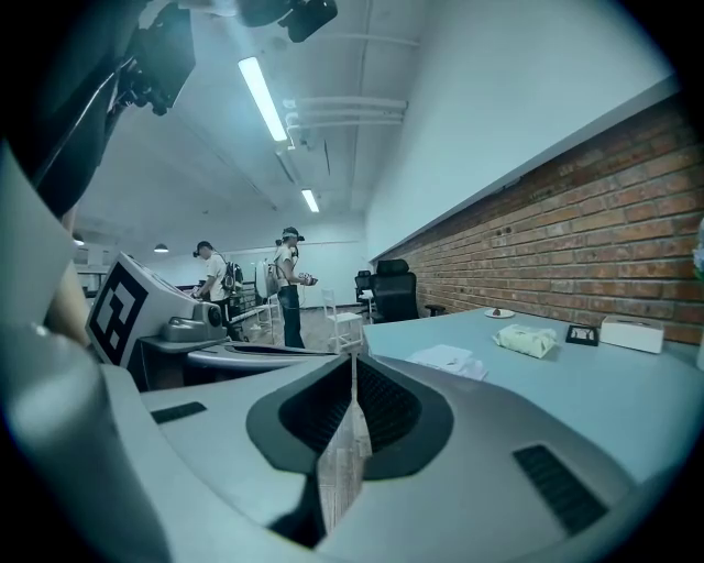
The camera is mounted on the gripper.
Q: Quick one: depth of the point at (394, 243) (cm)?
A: ~227.3 centimetres
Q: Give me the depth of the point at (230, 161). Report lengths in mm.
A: ~2214 millimetres
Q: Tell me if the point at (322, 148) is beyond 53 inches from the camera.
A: yes
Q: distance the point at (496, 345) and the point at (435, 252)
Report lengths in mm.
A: ~1206 millimetres
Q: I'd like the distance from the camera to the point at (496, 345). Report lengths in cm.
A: ~40.4 centimetres
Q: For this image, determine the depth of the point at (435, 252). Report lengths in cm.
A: ~147.8 centimetres
